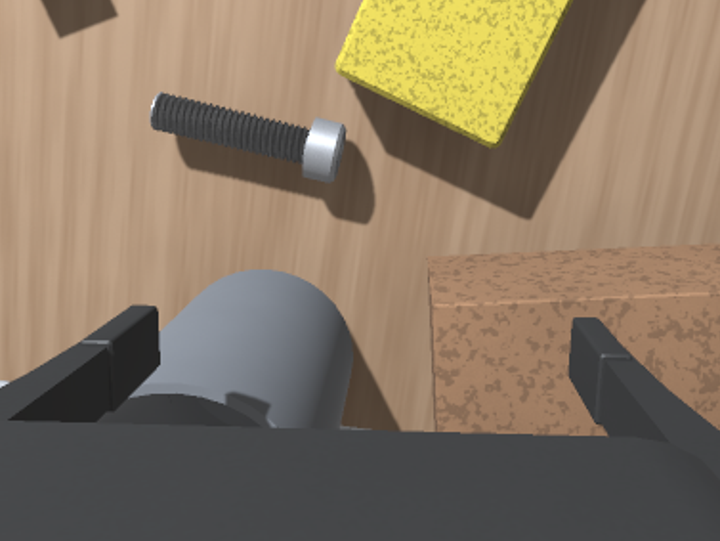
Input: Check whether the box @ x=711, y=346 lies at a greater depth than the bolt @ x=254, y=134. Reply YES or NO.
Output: NO.
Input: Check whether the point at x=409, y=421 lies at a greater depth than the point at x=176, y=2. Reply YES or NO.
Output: YES.
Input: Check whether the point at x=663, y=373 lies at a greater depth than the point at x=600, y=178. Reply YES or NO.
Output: NO.
